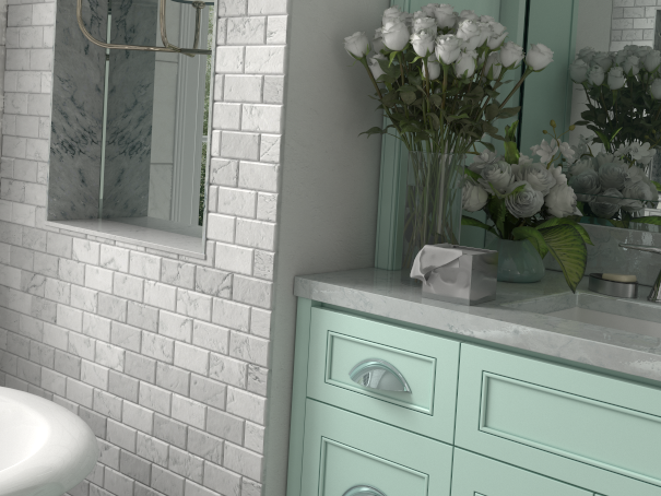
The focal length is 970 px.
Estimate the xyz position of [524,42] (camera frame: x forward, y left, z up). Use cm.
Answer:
(263, -53, 56)

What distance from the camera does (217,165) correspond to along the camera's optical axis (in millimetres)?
2300

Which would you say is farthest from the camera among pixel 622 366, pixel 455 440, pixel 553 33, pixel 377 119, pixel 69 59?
pixel 69 59

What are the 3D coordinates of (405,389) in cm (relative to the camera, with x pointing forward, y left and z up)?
(207, -16, -29)

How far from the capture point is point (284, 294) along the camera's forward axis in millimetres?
2239

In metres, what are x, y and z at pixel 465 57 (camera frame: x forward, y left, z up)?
(2.07, -0.29, 0.41)

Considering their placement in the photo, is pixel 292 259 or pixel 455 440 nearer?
pixel 455 440

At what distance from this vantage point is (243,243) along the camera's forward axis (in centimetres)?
226

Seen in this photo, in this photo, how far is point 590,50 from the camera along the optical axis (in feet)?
8.24

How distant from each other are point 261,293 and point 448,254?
0.45m

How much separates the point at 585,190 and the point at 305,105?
0.82 m

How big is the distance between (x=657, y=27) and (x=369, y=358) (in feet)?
3.59

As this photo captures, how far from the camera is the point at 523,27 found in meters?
2.62

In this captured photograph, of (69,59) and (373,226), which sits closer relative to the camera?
(373,226)

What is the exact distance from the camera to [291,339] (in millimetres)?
2277

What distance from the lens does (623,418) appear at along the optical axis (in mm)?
1767

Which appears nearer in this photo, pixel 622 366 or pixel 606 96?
pixel 622 366

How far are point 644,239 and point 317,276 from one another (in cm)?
83

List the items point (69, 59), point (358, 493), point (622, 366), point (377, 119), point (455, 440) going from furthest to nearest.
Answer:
point (69, 59)
point (377, 119)
point (358, 493)
point (455, 440)
point (622, 366)

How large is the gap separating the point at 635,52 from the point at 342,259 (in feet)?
2.94

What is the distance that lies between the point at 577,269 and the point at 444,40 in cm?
62

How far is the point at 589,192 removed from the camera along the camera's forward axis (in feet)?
8.35

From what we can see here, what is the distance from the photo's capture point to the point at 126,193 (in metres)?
2.84
